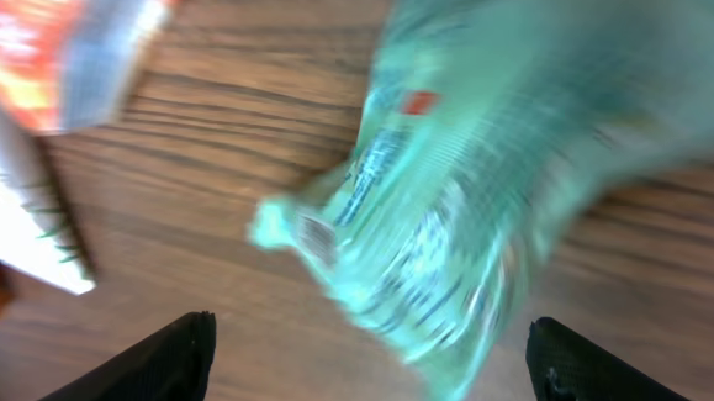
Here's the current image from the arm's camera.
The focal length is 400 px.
Figure out whether the package at (72,20) lies left or right of the hand.
left
In the picture from the camera on the wrist, what's the up/down difference between the package at (72,20) and the gripper's direction line, in mm? Roughly is fine. Leave out the unit. Count down as positive.
-68
Along the approach axis, how far is the package at (72,20) ahead of the jaws, in mm? Roughly is fine. Leave out the unit.
41
